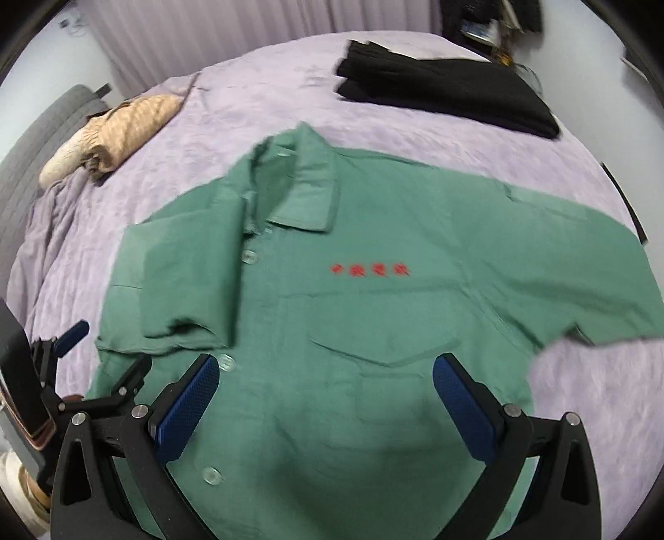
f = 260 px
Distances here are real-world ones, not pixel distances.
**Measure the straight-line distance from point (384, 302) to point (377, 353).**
0.047 m

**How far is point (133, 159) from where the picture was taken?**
0.536 m

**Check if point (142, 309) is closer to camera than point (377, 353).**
no

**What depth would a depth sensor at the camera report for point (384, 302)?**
0.224 m

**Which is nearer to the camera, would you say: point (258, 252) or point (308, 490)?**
point (308, 490)

